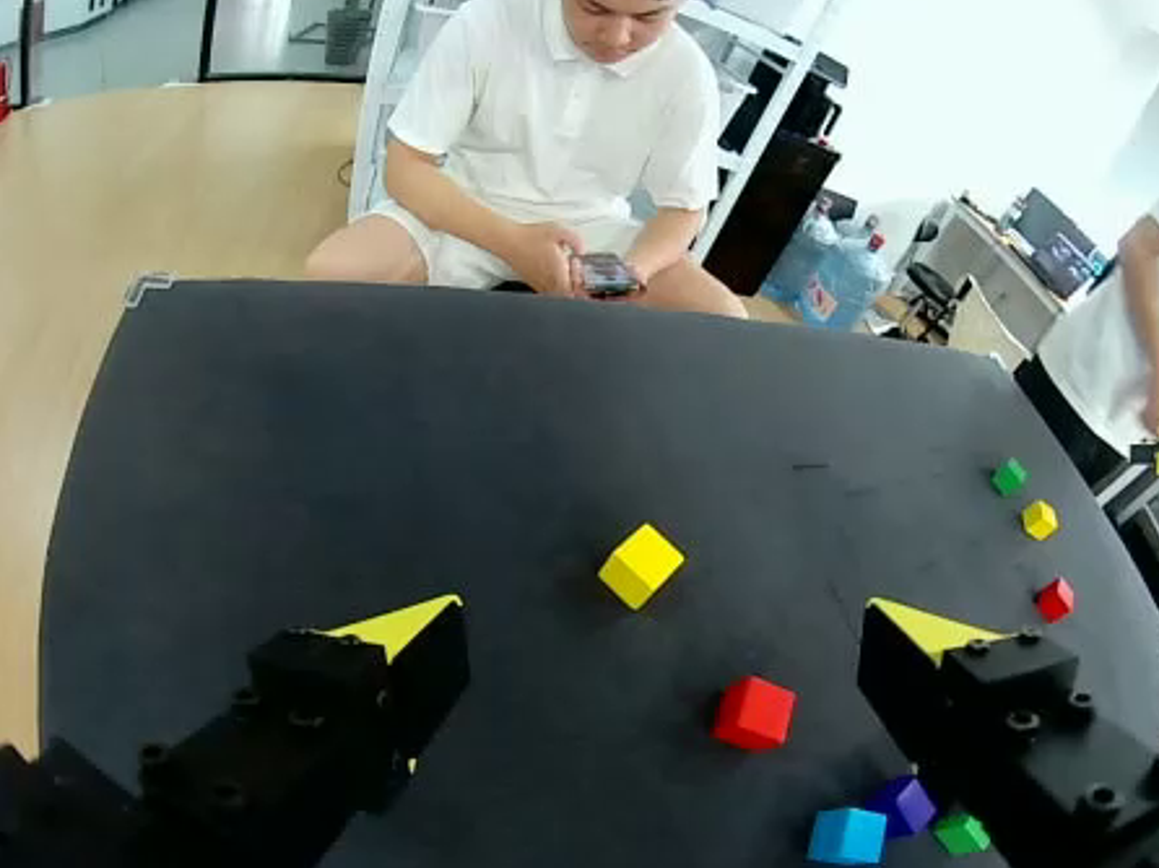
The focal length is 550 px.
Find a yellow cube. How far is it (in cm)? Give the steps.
Location: (637, 565)
Opposite edges: (613, 593), (667, 539)
Size in the image = √((667 − 613)² + (593 − 539)²) = 76 px
Actual size ≈ 4.2 cm
Depth = focal length × actual size ÷ size in the image = 550 × 4.2 ÷ 76 = 30.4 cm
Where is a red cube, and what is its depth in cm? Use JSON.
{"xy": [754, 715], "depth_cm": 24.5}
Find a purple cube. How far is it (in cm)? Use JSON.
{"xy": [910, 804], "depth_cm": 23.0}
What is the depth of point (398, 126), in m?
0.72
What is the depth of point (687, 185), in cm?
93.8
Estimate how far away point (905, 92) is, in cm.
209.8
